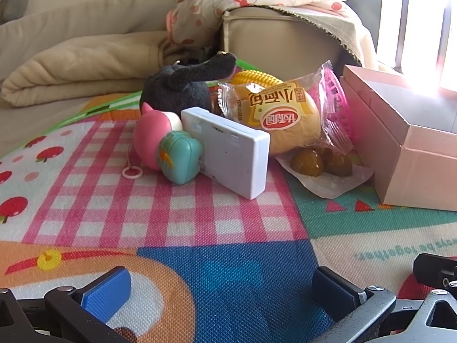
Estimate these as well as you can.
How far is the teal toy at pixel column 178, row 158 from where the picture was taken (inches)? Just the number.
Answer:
8.2
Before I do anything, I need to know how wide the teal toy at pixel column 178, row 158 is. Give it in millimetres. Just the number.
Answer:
31
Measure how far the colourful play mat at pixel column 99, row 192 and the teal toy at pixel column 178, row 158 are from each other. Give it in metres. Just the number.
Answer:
0.070
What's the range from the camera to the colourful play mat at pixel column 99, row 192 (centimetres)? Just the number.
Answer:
21.9
